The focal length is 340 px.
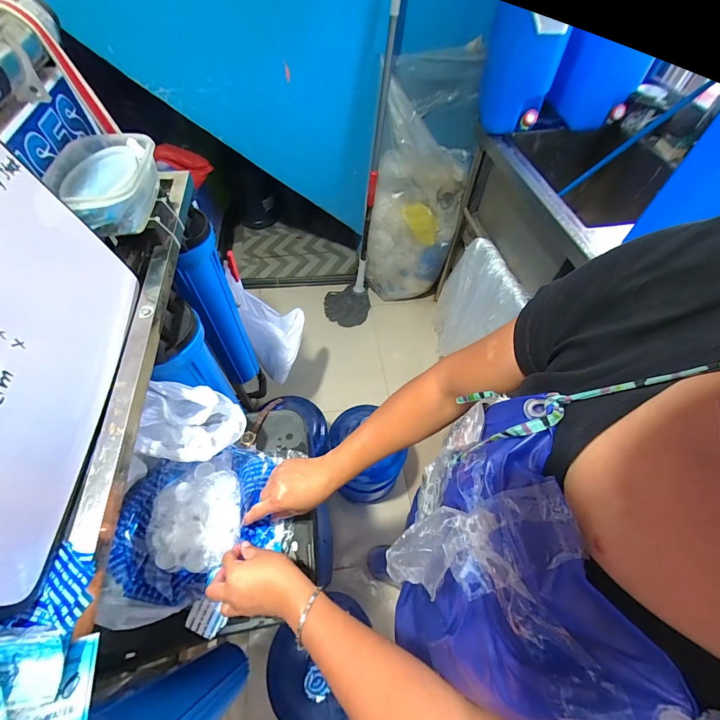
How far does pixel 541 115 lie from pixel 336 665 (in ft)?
4.834

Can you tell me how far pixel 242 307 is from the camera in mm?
995

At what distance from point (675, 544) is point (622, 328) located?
12.5 centimetres

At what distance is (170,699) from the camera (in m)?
0.418

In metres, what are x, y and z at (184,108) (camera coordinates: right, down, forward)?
(-0.636, -0.914, 1.219)

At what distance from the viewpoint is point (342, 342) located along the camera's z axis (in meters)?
1.790

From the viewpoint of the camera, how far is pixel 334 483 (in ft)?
1.604

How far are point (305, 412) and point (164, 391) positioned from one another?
0.622 meters

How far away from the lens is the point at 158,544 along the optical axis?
462 mm

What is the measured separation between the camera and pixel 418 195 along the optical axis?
1399 millimetres

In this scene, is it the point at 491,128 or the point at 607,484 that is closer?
the point at 607,484

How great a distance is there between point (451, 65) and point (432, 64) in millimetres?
108

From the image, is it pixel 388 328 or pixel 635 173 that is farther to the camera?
pixel 388 328

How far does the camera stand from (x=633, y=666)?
0.160 meters

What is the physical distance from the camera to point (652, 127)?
110.1 centimetres

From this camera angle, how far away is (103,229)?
459mm

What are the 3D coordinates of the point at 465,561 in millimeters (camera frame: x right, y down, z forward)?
(80, 152, 254)

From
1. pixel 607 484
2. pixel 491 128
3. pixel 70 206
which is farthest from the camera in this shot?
pixel 491 128

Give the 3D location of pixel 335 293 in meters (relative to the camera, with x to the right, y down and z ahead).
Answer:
(-0.136, -0.373, 1.891)

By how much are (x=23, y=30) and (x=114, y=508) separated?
24.92 inches

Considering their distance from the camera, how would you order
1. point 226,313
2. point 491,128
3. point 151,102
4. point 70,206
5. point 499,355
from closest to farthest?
1. point 499,355
2. point 70,206
3. point 226,313
4. point 491,128
5. point 151,102

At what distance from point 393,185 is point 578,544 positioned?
1477mm

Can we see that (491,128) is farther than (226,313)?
Yes
